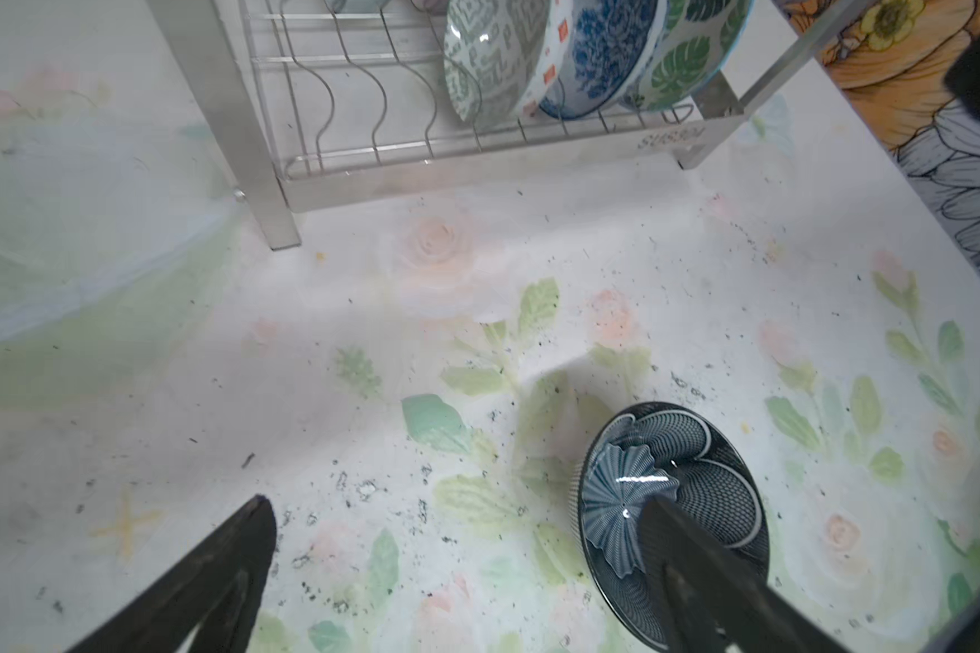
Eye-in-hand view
What planar nudge makes the fingers point straight at the diamond bowl at pixel (x=494, y=46)?
[a] 33 millimeters left and 127 millimeters down [b] 33 millimeters right and 127 millimeters up [c] 33 millimeters right and 127 millimeters down [d] 33 millimeters left and 127 millimeters up
Answer: [b] 33 millimeters right and 127 millimeters up
You're looking through the wrist camera. How would you move to aim straight at the rack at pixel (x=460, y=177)?
[a] 4 millimeters right and 45 millimeters down [b] 4 millimeters right and 45 millimeters up
Answer: [b] 4 millimeters right and 45 millimeters up
Is the dark bowl at pixel (x=708, y=476) positioned less than 320 millimeters from the arm's fingertips?
[a] No [b] Yes
Answer: [b] Yes
